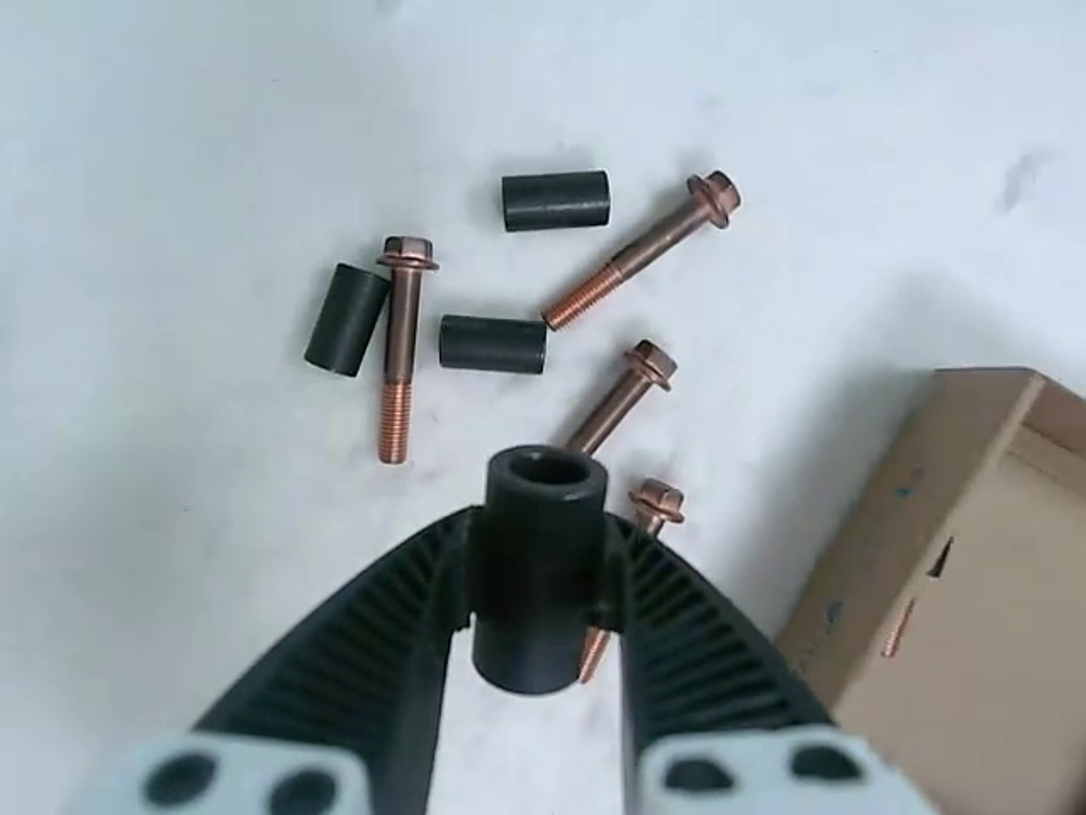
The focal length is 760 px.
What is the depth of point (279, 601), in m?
0.26
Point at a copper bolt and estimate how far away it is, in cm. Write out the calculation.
Location: (409, 255)
Opposite edges: (407, 236), (407, 437)
Size in pixels = 437 - 236 = 201 px
Real size ≈ 6.5 cm
Depth = focal length × real size / size in pixels = 760 × 6.5 / 201 = 24.6 cm
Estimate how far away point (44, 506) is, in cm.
25.3
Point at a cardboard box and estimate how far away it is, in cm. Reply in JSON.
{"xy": [978, 450], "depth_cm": 21.7}
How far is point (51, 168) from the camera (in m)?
0.24
